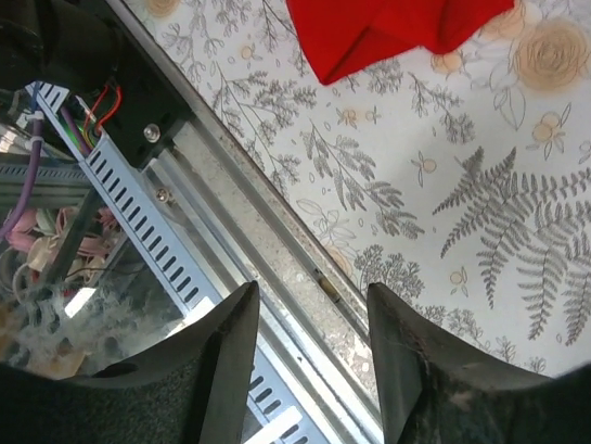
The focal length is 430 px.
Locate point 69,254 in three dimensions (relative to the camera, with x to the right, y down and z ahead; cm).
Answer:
(-44.6, 6.5, 85.5)

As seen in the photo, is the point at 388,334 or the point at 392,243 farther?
the point at 392,243

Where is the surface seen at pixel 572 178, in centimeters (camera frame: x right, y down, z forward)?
(16.0, -2.5, 23.8)

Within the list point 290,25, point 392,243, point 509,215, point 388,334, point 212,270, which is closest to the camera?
point 388,334

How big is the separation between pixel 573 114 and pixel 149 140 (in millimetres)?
299

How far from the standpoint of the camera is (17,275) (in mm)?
1342

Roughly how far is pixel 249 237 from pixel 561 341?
219 millimetres

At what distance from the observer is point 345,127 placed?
294 mm

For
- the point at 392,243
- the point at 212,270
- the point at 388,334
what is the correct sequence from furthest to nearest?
the point at 212,270 > the point at 392,243 > the point at 388,334

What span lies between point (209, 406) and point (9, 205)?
100.1cm

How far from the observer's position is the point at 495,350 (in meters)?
0.257

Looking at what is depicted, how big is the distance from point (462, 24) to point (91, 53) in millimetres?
269

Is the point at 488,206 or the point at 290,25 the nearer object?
the point at 488,206

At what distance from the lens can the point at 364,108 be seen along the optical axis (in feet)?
0.944

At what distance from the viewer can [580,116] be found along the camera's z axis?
23.6 centimetres

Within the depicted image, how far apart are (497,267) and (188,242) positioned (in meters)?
0.233

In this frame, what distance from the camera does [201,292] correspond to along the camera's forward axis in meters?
0.346

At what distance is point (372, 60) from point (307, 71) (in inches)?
1.89

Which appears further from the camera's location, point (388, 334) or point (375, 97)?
point (375, 97)

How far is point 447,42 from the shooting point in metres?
0.264

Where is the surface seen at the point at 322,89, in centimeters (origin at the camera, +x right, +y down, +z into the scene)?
(1.9, -9.2, 30.0)

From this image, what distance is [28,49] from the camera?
0.282 metres

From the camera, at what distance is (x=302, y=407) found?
312mm
